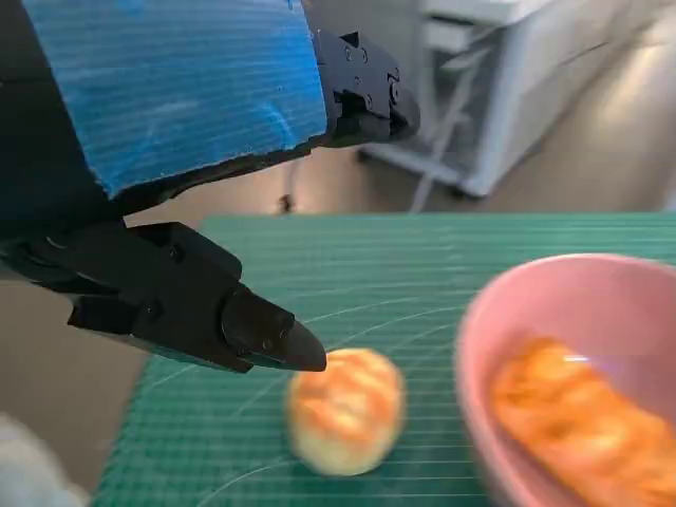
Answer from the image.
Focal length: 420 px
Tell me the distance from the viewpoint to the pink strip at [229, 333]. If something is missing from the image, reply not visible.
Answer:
not visible
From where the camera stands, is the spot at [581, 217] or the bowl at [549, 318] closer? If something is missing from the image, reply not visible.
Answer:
Going with the bowl at [549, 318].
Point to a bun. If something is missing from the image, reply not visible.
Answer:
[345, 410]
